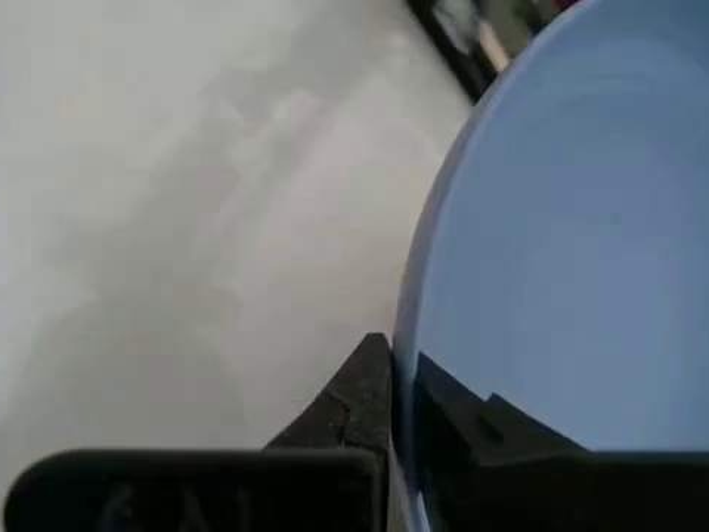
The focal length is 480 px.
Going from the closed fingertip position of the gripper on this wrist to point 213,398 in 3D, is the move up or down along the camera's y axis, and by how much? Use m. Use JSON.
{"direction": "down", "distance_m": 0.038}

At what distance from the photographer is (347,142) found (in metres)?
0.322

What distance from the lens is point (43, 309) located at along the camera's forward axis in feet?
0.545

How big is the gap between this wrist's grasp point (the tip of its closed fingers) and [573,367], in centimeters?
7.6

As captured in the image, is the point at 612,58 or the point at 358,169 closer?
the point at 612,58

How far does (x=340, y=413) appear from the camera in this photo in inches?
2.69

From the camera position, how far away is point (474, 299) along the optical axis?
12.7 cm

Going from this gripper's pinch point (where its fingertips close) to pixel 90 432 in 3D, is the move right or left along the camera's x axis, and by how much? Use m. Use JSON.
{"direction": "left", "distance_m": 0.102}

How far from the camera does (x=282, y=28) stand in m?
0.302

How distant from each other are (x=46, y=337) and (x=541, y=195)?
17.1 centimetres

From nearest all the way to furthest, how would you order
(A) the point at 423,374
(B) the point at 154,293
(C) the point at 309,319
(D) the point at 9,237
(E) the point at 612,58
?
(A) the point at 423,374
(E) the point at 612,58
(D) the point at 9,237
(B) the point at 154,293
(C) the point at 309,319

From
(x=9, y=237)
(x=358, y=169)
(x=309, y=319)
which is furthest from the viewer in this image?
(x=358, y=169)

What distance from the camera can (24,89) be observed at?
0.179 metres

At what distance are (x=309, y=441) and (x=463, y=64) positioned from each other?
1.564 ft

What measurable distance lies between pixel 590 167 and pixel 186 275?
163mm

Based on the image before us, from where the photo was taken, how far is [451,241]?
0.391ft

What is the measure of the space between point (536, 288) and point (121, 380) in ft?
0.500

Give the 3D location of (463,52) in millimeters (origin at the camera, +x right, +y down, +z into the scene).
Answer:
(105, -208, 469)

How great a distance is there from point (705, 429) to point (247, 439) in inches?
7.07

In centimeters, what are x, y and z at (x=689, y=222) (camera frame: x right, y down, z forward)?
(11.9, -1.6, 17.3)

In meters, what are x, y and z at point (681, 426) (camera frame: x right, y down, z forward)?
(0.116, 0.057, 0.171)

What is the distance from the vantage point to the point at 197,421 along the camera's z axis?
197 millimetres

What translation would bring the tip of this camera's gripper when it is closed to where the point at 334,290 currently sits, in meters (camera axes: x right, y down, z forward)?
(-0.019, -0.005, 0.168)

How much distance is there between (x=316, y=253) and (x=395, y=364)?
0.612 feet

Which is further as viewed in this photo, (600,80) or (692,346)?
(692,346)

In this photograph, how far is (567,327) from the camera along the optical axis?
150 mm

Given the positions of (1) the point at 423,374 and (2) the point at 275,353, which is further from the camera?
(2) the point at 275,353
